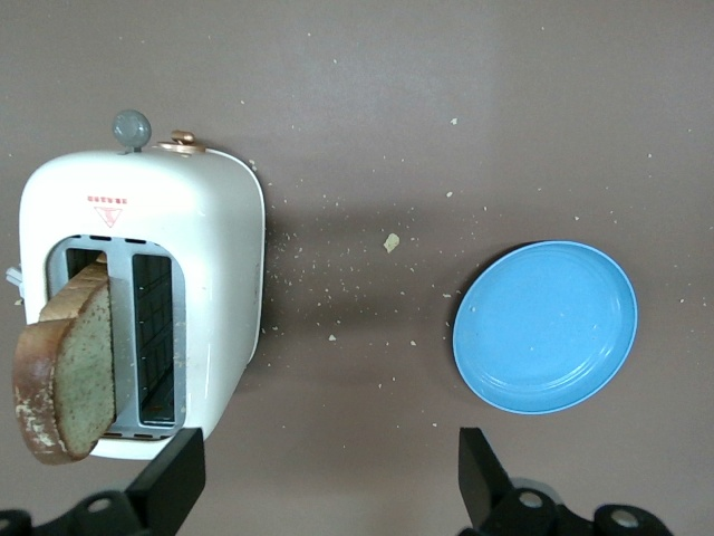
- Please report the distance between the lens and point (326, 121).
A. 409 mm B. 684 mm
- A
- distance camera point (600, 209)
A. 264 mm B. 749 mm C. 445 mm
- C
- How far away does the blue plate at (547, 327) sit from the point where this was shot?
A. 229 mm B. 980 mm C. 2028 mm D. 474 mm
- D
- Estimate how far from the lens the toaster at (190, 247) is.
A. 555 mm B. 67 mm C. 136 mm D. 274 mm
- D
